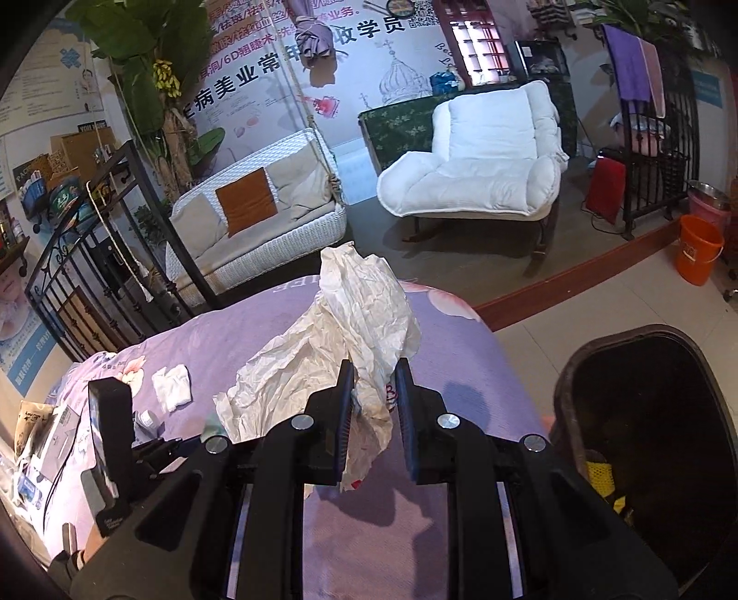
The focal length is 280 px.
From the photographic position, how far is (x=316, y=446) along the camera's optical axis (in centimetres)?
6.8

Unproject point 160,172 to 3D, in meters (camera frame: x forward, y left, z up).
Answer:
(1.591, 1.677, 0.987)

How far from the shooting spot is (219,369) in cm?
32.8

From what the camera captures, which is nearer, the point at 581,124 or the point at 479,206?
the point at 479,206

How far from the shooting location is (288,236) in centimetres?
122.4

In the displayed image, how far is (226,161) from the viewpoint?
204.0 cm

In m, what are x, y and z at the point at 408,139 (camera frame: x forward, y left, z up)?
(1.781, -0.244, 1.131)

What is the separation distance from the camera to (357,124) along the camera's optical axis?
2.053 metres

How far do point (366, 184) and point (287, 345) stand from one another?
2.425m

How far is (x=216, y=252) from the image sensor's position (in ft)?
4.717

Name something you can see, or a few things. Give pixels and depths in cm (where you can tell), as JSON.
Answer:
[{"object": "crumpled white paper wrapper", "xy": [351, 322], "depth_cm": 13.2}, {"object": "white tissue", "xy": [173, 387], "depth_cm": 31.4}, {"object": "dark bin", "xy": [646, 416]}]

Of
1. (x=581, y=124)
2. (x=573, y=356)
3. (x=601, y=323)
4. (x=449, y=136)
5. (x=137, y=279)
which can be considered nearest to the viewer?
(x=573, y=356)

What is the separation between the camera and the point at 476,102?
4.272ft

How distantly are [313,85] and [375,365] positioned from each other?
2494mm

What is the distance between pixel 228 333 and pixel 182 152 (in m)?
2.073

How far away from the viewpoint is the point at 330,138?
2.094 meters

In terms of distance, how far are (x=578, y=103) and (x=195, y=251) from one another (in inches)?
127.87

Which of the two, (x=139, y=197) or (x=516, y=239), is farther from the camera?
(x=139, y=197)
